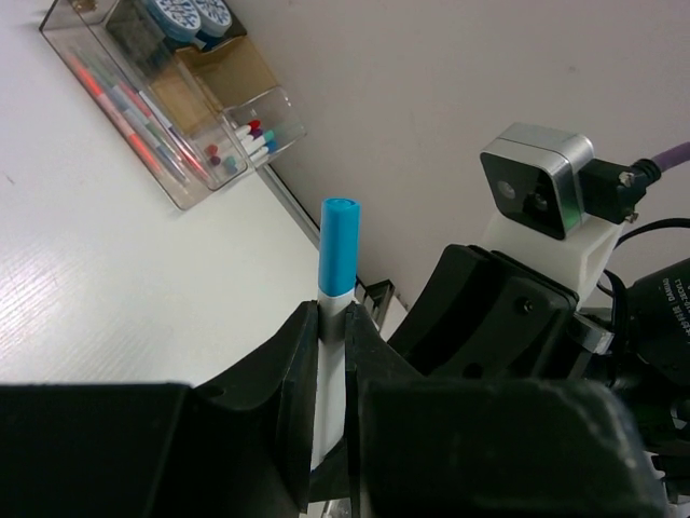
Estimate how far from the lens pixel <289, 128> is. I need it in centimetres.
65.6 cm
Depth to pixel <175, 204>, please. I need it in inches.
19.1 in
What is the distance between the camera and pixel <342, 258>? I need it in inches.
5.2 in
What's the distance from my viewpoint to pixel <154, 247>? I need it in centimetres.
44.6 cm
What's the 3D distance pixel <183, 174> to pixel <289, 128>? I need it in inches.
8.3 in
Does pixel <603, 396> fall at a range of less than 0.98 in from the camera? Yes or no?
no
